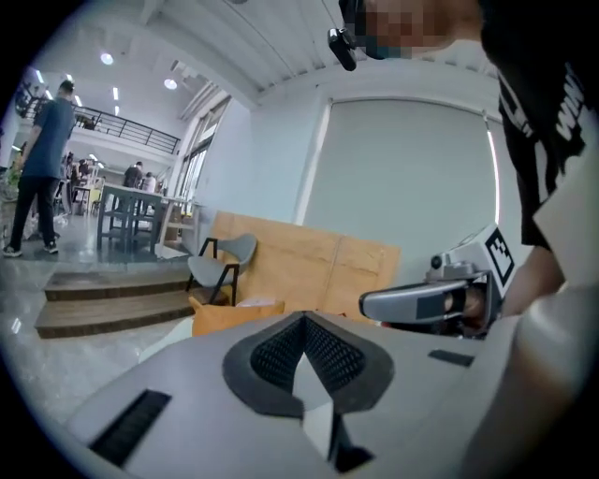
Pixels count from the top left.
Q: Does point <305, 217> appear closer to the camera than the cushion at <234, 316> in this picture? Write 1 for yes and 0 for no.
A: 0
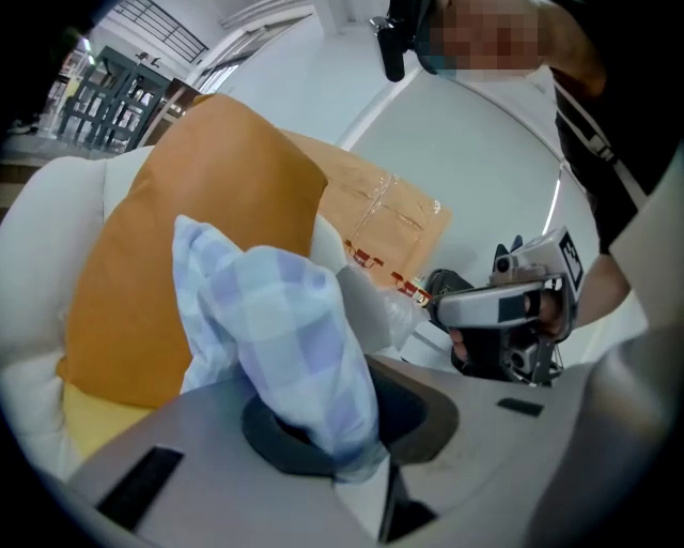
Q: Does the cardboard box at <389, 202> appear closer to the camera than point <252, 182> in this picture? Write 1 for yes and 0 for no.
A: 0
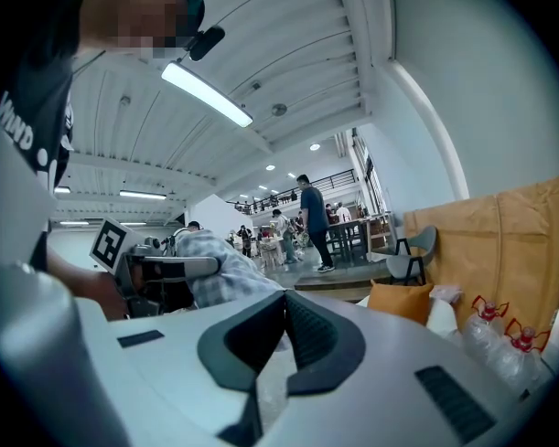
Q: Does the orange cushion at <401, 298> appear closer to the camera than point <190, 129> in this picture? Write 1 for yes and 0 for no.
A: 1
